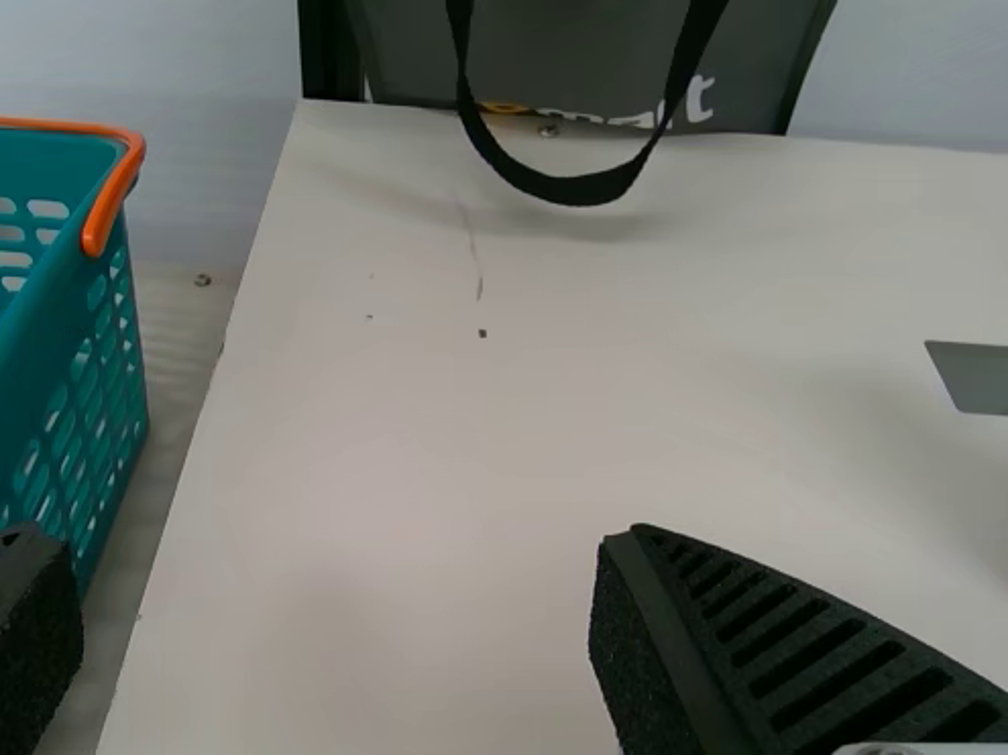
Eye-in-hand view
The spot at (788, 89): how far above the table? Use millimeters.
29
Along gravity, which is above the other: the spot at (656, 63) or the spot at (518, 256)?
spot at (656, 63)
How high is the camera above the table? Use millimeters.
271
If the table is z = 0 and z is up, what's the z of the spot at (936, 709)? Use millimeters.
198
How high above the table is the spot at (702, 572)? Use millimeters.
183
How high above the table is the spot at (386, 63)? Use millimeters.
34
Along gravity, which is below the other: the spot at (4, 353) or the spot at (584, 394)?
spot at (584, 394)
